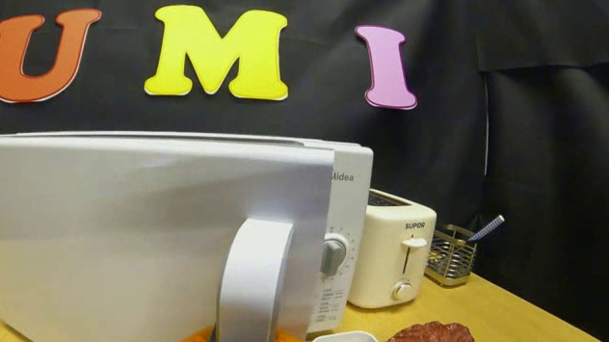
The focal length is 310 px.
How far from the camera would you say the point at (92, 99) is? 56.4 cm
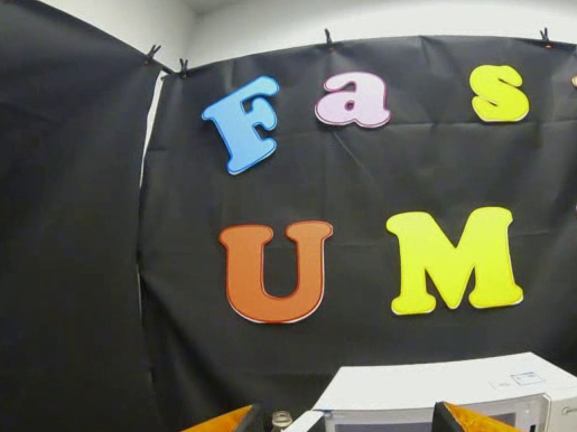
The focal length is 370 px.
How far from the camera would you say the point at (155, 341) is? 93.3 cm
